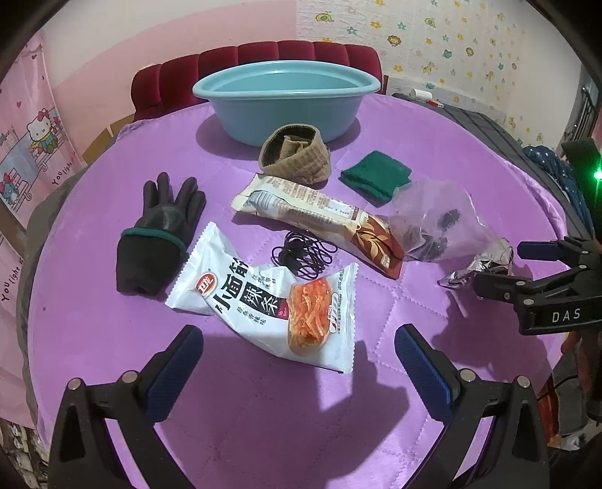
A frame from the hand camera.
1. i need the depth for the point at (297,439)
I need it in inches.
That's 4.6 in.
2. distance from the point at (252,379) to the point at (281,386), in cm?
Just about 2.0 cm.
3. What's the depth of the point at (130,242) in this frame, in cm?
Around 14.8 cm.
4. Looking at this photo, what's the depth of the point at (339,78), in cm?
That's 31.0 cm.
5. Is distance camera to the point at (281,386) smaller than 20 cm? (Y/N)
Y
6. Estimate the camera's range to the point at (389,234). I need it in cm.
The depth is 18.9 cm.
